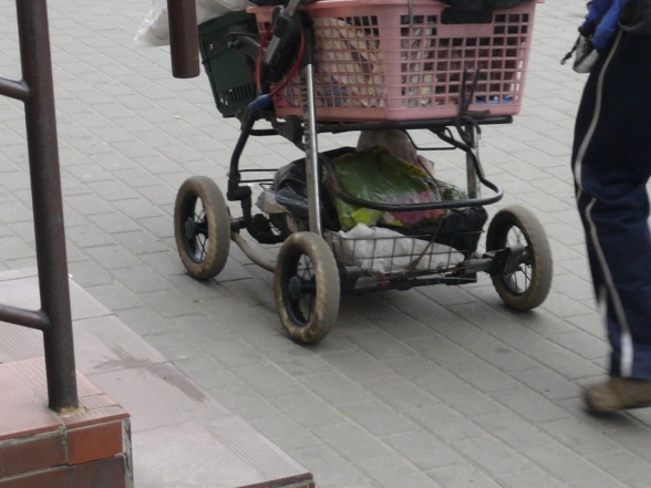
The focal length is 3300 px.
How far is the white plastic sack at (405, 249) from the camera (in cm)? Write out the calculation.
Edge pixels: (331, 239), (463, 261)
Real span ≈ 36.6 cm
Span in the image = √((463 - 331)² + (261 - 239)²) = 134 px
Distance = focal length × real span / span in the image = 3300 × 36.6 / 134 = 901.3 cm
